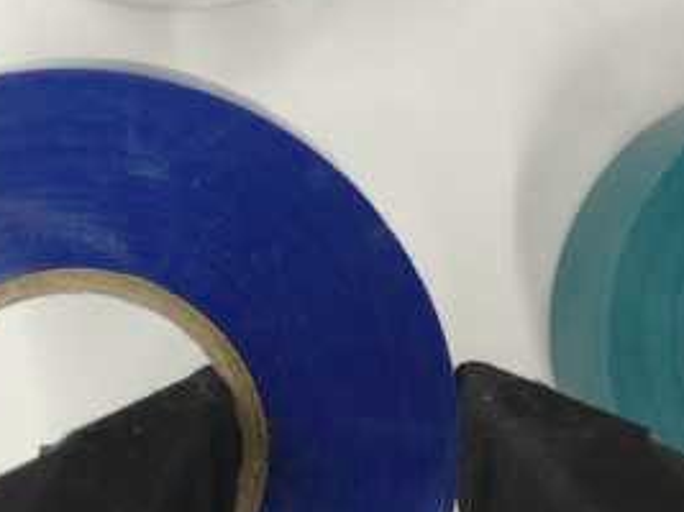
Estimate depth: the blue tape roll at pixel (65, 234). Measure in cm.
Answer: 16.1 centimetres
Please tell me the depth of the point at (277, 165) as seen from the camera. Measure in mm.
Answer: 163 millimetres
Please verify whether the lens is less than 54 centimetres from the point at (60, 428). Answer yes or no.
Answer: yes
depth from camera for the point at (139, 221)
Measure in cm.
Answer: 16.2 centimetres
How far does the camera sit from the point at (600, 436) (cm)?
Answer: 12.6 centimetres
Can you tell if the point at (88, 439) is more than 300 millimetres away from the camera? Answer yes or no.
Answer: no
